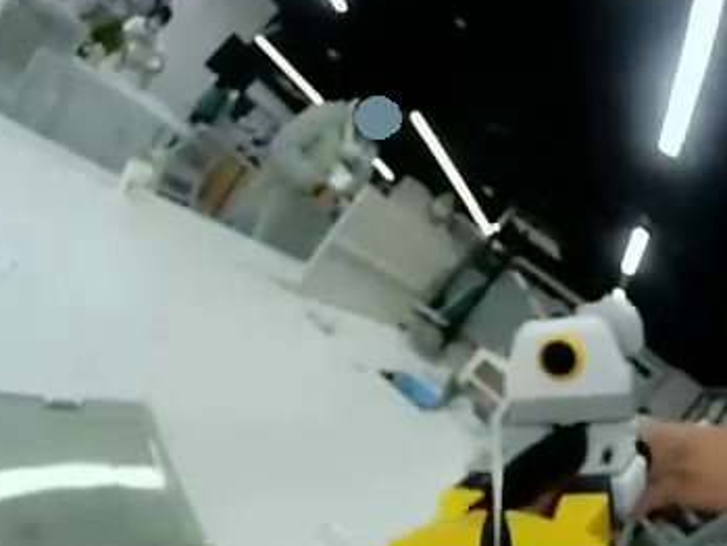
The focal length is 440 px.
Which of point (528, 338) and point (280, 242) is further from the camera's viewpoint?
point (280, 242)

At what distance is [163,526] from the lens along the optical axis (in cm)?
25.4

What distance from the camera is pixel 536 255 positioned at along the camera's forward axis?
17.267ft

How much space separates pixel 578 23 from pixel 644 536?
3365 mm

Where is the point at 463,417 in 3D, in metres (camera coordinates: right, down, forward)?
(0.270, 0.403, 1.165)

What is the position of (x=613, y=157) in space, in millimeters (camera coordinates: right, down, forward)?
(2125, -1089, 3370)

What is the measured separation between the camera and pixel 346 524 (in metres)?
0.452

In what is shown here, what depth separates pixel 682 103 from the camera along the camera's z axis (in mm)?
1820

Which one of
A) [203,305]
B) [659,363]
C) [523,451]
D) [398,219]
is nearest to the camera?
[523,451]

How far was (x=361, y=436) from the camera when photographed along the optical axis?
70.1cm

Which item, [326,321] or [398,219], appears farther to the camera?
[398,219]

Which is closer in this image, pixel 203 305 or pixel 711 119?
pixel 203 305

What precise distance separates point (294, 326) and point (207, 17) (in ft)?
14.792

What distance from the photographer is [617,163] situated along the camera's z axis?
337.8 cm

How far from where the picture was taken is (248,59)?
3.609m

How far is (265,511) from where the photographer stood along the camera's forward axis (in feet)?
1.291

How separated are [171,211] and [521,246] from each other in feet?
15.747

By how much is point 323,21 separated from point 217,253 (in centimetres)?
458.2

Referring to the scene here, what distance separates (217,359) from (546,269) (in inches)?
205.71

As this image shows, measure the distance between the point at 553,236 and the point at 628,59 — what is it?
3.062 m

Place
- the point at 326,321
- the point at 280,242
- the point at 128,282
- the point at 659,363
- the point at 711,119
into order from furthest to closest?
the point at 659,363, the point at 711,119, the point at 280,242, the point at 326,321, the point at 128,282

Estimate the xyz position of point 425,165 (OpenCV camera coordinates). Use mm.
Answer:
(771, -1413, 5682)

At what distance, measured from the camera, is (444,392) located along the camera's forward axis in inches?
48.08
